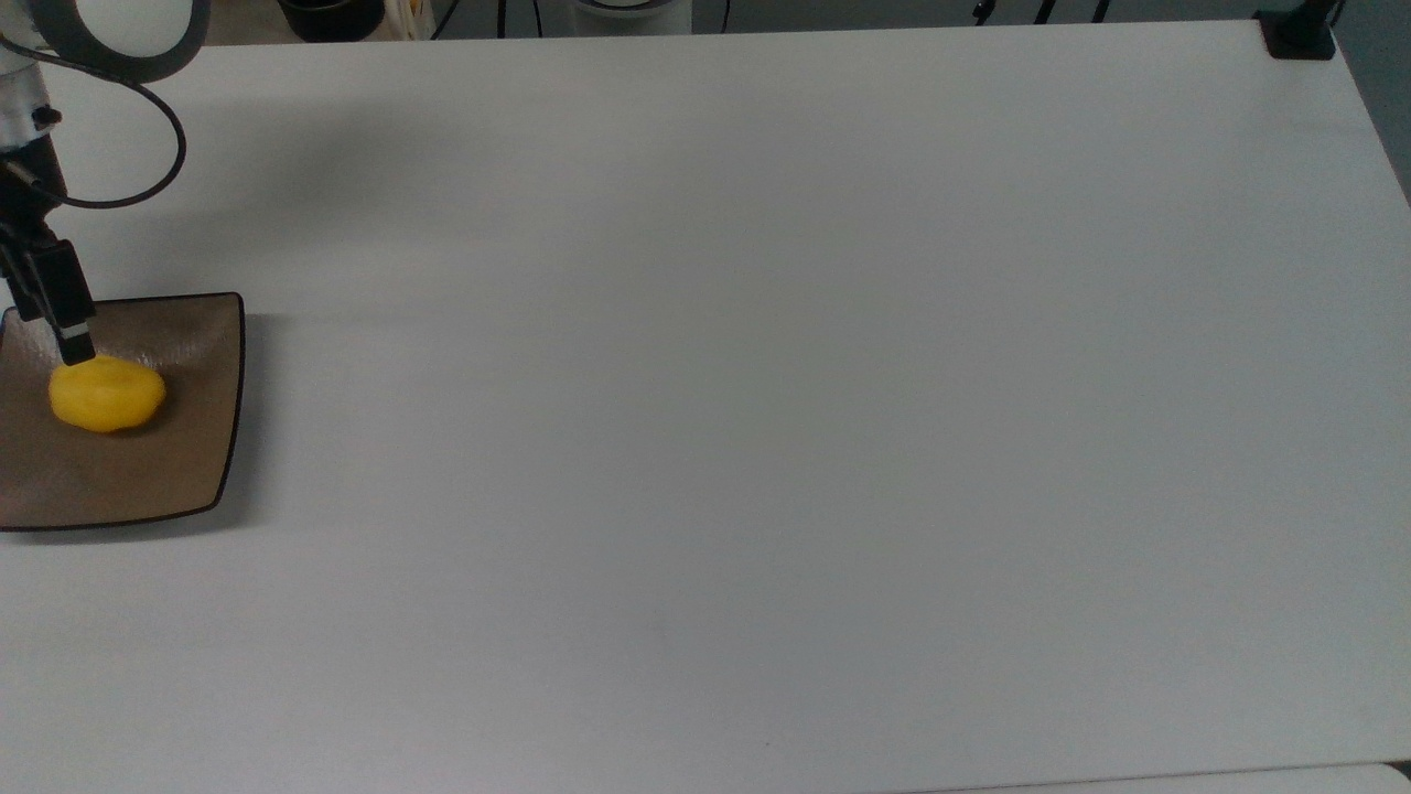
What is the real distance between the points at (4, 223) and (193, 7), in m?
0.218
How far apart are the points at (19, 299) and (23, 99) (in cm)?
19.9
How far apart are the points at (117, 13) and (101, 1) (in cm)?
1.0
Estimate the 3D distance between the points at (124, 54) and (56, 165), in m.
0.156
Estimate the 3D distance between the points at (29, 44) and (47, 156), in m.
0.077
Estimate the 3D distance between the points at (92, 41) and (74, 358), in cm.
26.1
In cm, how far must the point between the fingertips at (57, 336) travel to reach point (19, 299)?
4.7
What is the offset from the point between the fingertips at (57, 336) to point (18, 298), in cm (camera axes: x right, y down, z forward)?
-3.7, -3.2, 0.7
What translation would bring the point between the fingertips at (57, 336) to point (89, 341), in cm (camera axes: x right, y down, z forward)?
4.3, 0.5, -2.9
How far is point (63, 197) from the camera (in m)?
0.724
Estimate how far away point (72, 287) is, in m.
0.710
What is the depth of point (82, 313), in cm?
72.2
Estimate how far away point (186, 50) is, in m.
0.644
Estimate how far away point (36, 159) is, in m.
0.693
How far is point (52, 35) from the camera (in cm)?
60.2
